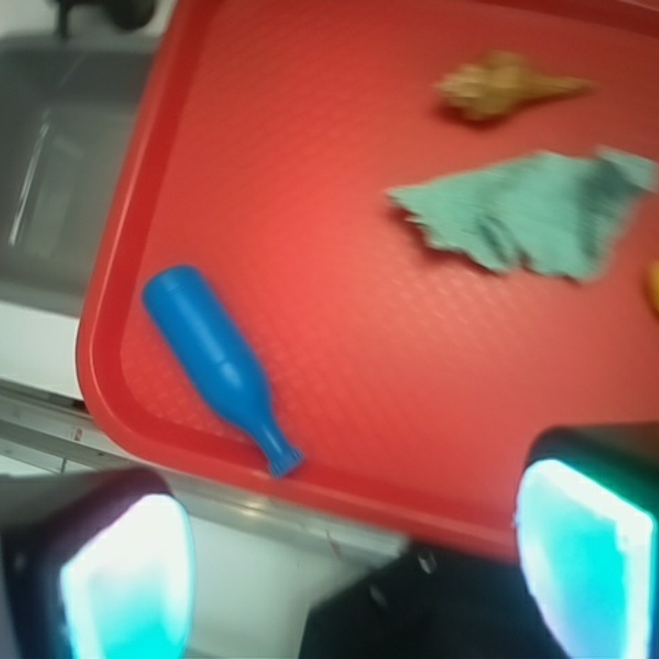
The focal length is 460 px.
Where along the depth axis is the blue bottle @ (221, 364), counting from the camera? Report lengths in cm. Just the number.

20.8

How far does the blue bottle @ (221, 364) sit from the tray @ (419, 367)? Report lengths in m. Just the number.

0.094

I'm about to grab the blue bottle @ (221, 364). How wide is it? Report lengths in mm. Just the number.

32

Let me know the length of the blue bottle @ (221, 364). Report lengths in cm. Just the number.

11.2

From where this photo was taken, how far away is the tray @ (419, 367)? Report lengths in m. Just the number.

0.225

